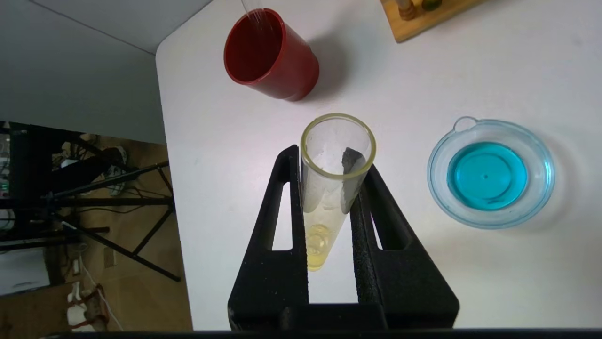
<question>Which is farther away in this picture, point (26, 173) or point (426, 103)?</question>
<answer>point (26, 173)</answer>
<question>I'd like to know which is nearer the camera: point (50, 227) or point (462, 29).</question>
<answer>point (462, 29)</answer>
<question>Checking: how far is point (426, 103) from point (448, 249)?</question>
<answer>14.8 centimeters</answer>
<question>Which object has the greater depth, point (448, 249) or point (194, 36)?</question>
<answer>point (194, 36)</answer>
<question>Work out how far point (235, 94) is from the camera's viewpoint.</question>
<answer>45.3 centimeters</answer>
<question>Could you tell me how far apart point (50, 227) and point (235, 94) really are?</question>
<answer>256.3 centimeters</answer>
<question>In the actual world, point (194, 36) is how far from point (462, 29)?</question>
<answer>41.0 centimeters</answer>
